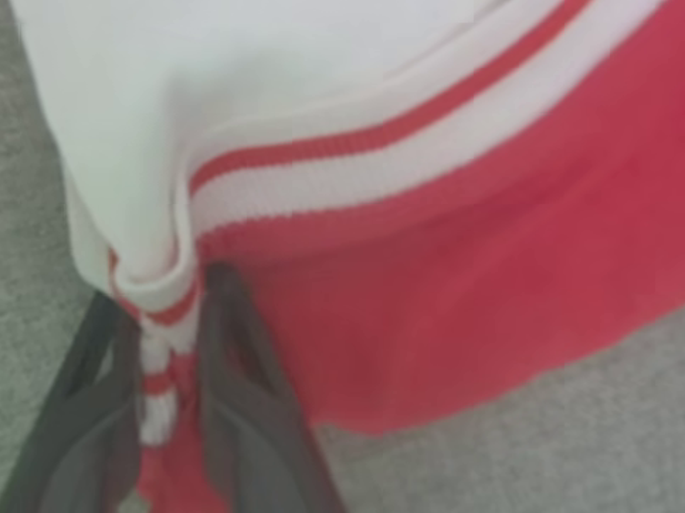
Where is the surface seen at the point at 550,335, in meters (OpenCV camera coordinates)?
(0.031, 0.012, 0.113)

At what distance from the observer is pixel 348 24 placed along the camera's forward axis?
0.093m

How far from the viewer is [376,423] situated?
109mm

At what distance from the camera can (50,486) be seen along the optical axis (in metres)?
0.062

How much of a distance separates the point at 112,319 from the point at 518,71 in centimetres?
6.3

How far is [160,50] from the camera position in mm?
86

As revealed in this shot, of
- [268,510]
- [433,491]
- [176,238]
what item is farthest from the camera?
[433,491]

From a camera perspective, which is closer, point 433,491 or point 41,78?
point 41,78

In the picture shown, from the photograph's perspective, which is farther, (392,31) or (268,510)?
(392,31)

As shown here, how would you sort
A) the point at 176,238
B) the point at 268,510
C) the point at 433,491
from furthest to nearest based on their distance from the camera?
the point at 433,491
the point at 176,238
the point at 268,510

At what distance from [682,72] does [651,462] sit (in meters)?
0.066

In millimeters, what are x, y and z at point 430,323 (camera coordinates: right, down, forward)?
(12, 10, 105)

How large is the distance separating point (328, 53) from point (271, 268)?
0.030 meters

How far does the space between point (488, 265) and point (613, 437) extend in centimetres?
4.3

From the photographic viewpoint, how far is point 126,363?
0.080 metres

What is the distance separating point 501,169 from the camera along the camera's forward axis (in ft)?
0.333

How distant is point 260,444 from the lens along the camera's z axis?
0.072 metres

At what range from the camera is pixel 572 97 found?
0.102 meters

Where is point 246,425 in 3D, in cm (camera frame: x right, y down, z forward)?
(-1.0, 1.8, 7.3)

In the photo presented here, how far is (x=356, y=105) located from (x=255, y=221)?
2.1 cm

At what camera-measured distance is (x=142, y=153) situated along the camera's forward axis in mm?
86

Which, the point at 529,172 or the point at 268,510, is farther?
the point at 529,172

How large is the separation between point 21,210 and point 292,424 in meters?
0.048
